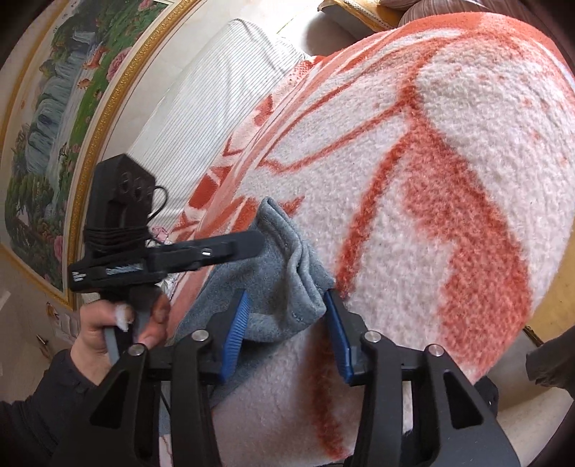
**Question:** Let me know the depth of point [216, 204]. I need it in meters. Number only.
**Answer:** 0.492

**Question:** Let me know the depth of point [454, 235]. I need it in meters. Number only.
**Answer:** 0.081

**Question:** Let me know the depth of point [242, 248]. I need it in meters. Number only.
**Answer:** 0.140

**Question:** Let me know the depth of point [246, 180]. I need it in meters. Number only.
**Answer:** 0.383

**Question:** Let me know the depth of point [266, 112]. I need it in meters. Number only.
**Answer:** 0.605

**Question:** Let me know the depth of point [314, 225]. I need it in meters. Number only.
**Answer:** 0.164

